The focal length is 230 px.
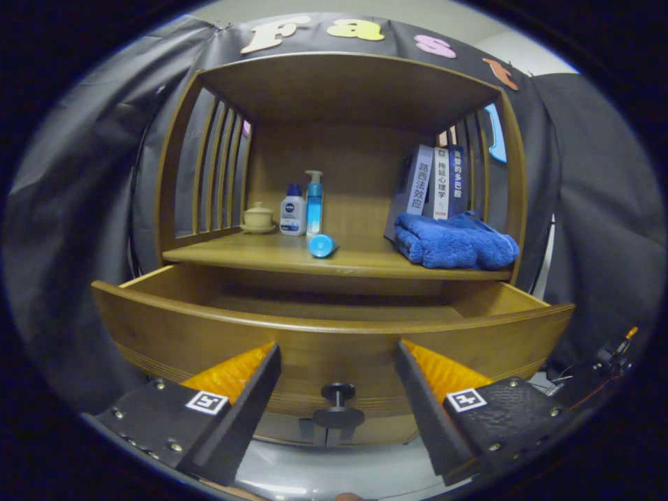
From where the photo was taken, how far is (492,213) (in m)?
0.635

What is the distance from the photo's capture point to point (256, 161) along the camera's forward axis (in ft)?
1.898

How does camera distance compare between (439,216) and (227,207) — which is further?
(227,207)

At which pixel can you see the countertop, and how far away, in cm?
(280, 256), 30.4 cm

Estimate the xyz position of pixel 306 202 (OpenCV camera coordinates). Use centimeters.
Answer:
(-6.7, -13.3, 54.0)

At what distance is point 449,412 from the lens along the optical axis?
58 millimetres

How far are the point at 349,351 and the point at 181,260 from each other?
27.3 centimetres

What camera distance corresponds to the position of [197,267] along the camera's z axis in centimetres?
33.4

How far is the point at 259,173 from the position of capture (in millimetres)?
587

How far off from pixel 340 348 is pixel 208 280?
1.065 ft

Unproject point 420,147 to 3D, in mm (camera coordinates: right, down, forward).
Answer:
(184, -259, 420)

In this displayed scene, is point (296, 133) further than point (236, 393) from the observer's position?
Yes

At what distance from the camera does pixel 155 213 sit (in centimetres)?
26.3

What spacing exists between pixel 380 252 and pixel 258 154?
18.86 inches

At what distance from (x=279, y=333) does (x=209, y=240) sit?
36.2 centimetres

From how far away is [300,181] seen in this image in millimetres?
595

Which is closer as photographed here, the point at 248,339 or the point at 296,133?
the point at 248,339

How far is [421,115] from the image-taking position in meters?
0.446
